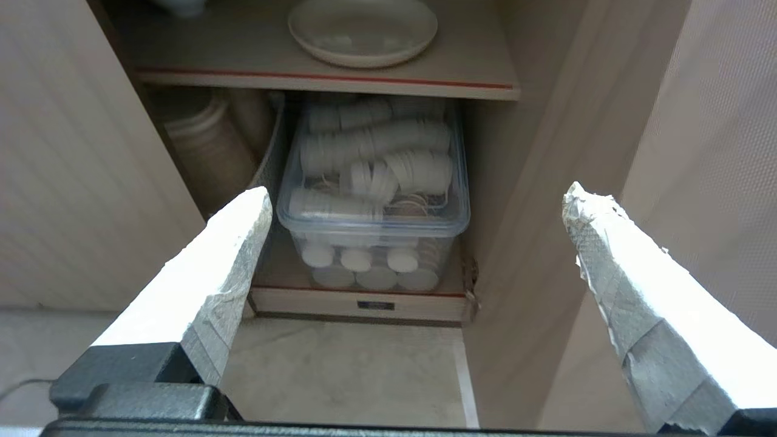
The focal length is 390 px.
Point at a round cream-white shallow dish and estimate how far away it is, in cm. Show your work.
Location: (362, 30)
Endpoints: (291, 34), (436, 34)
Size in pixels = 436 - 291 = 145 px
Real size ≈ 19.7 cm
Depth = focal length × real size / size in pixels = 390 × 19.7 / 145 = 53.0 cm
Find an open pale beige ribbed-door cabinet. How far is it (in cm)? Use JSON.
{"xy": [91, 181], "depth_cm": 46.8}
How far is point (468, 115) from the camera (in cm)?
75.0
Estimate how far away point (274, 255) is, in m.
0.786
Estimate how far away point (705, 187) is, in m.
0.205
